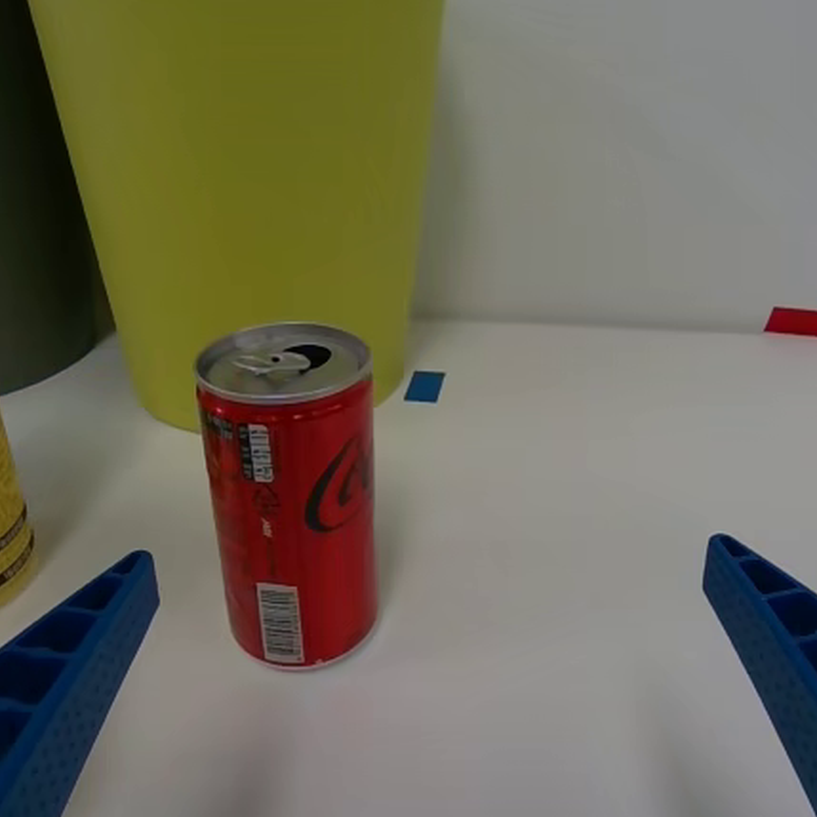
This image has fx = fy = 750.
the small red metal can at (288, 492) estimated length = 11 cm
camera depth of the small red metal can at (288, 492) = 21 cm
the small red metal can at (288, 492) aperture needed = 5 cm
